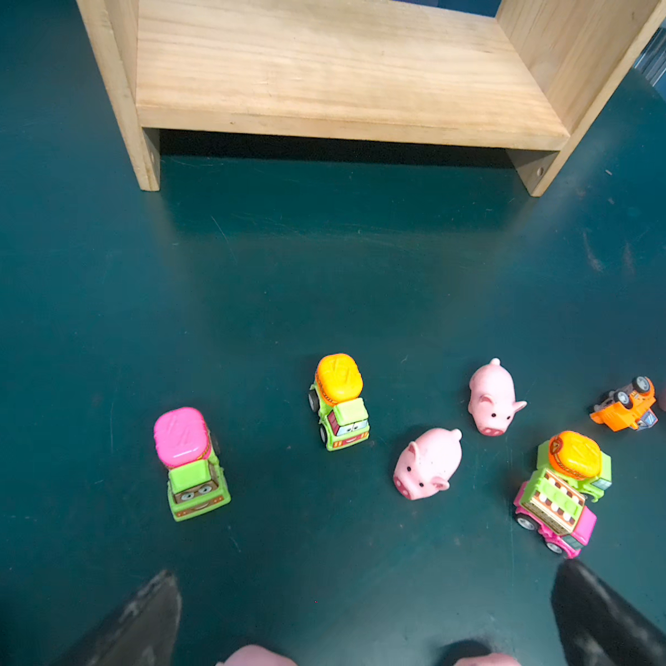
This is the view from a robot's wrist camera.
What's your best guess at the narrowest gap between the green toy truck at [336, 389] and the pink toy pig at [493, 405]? 8 cm
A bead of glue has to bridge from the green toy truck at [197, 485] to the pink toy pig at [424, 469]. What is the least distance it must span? 10 cm
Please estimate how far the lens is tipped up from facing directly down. 33°
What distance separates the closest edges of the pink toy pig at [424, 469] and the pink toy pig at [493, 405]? 3 cm
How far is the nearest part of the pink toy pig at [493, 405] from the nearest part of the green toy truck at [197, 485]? 17 cm
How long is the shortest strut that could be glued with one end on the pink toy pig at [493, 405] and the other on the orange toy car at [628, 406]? 8 cm
